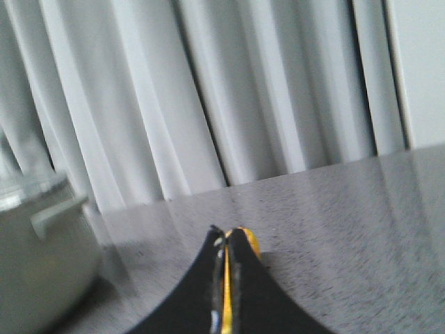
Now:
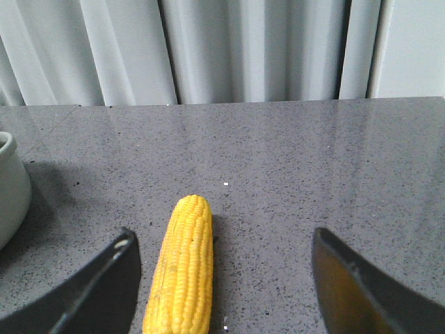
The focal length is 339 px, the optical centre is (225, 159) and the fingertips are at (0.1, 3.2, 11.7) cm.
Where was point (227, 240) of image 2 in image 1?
[278, 267]
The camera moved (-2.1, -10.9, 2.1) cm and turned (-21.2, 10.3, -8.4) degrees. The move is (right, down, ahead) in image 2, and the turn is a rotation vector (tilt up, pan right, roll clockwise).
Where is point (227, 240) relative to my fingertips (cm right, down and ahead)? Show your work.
Same point in image 1: (278, 267)
Lens distortion: small
Corrected for the turn = (278, 267) rotated by (21.2, -10.3, 8.4) degrees = (209, 140)
Parallax in y = 140 - 240 = -100 px
Pixels from centre = 140 - 159 = -19 px
Depth = (focal length * move down - pixels from centre * move ahead) / parallax = (339 * (-10.9) - (-19) * 2.1) / (-100) = (-3695.1 - (-39.9)) / (-100) = -3655.2 / (-100) = 36.6 cm
Right of the camera = (x - centre x) * depth / focal length = (227 - 225) * 36.6 / 339 = 0.2 cm
Down from the camera = (y - centre y) * depth / focal length = (240 - 159) * 36.6 / 339 = 8.7 cm
From the fingertips = (right, down, depth) - fingertips = (0.2, 8.7, 36.6) - (0.1, 3.2, 11.7) = (0.1, 5.5, 24.9) cm
Between the fingers? no
